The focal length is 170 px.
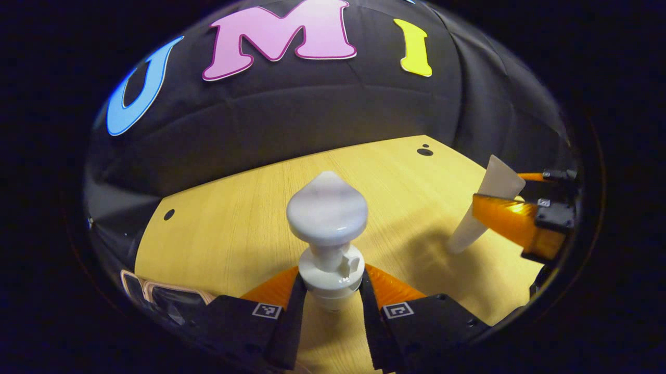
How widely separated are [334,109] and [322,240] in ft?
1.363

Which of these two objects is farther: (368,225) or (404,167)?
(404,167)

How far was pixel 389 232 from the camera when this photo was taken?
0.858 feet

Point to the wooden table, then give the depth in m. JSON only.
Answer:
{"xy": [234, 229], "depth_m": 0.285}

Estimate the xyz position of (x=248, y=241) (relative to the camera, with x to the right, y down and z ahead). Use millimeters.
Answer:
(-159, 104, 263)

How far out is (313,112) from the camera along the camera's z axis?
0.382m

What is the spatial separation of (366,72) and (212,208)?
556mm

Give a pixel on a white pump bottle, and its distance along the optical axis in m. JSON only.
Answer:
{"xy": [329, 244], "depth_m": 0.072}

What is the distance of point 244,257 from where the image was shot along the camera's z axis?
9.26 inches

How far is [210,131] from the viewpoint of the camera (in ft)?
1.003

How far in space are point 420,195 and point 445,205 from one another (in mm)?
62

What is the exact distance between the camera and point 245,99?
28.7 centimetres

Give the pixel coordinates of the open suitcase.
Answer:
(162, 293)

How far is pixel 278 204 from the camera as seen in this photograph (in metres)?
0.337

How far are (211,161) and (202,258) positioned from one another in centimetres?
30.3

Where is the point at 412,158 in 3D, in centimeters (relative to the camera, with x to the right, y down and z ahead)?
(22.0, -10.6, 44.4)

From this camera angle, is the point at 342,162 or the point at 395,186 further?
the point at 342,162

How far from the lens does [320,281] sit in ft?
0.317

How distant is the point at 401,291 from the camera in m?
0.085

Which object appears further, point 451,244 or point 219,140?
point 219,140

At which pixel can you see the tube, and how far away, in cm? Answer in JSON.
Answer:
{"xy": [470, 228], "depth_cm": 16.2}
